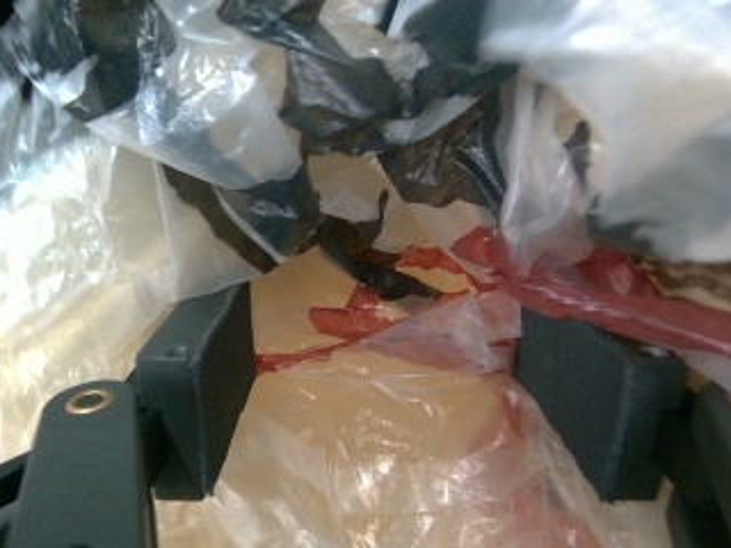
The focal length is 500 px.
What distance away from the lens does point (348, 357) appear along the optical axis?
0.099 m

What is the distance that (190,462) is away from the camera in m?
0.071

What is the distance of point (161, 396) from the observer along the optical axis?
6.8 centimetres

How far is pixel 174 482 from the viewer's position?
72mm

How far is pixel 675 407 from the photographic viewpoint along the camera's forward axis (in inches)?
2.72

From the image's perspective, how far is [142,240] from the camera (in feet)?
0.296

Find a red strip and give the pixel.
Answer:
[617,286]

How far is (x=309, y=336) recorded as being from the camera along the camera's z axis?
99 mm
